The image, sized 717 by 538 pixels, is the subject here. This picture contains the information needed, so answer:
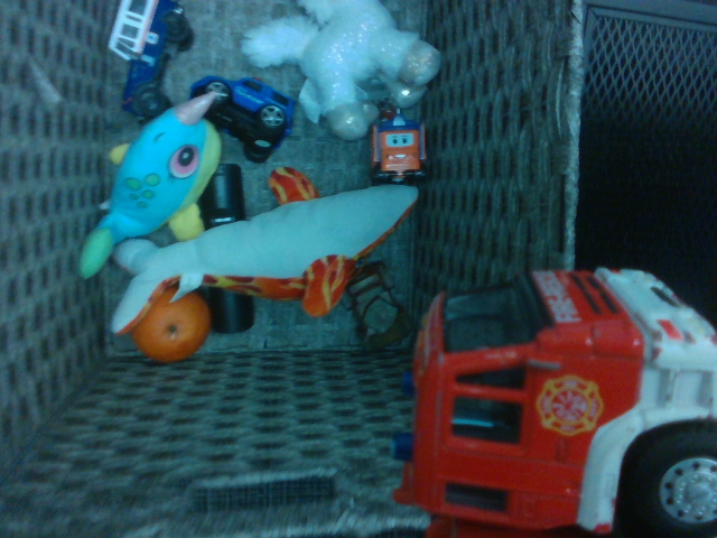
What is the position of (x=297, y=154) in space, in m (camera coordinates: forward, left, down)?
(0.592, 0.054, -0.095)

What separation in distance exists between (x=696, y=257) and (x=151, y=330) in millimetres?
488

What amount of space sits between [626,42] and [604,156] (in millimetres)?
98

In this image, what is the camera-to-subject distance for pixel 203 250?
0.513 metres

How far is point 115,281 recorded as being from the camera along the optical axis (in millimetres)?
565

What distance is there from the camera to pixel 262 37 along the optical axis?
548 millimetres

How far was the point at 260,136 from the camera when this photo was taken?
54.0 centimetres

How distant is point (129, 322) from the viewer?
1.648 ft

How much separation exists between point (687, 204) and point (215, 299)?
43.1 cm

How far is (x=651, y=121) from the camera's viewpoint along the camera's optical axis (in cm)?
60.8

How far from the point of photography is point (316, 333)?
60.8 centimetres

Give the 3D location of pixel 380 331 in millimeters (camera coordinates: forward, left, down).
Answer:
(598, -18, 61)

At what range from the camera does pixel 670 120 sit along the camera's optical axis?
61.1 cm

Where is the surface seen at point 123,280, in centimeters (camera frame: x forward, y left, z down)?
(56.7, 19.6, 1.5)

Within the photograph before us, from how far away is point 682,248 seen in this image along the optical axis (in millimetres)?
629

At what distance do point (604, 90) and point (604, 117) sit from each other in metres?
0.023

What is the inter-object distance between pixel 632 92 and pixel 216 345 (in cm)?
42.6

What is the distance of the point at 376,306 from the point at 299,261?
0.347 feet
